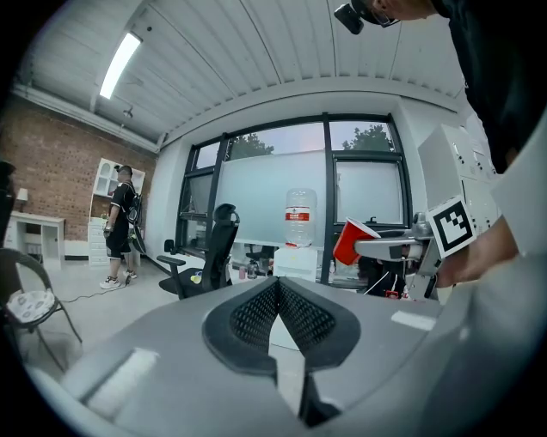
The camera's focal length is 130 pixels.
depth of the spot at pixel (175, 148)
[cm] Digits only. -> 203
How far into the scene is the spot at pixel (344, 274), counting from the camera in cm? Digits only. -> 135
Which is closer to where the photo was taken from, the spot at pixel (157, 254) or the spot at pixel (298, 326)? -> spot at pixel (298, 326)
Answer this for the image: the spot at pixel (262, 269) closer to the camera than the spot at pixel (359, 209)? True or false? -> false
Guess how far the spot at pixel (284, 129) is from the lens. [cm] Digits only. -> 163
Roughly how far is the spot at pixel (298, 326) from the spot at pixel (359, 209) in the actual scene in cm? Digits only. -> 147
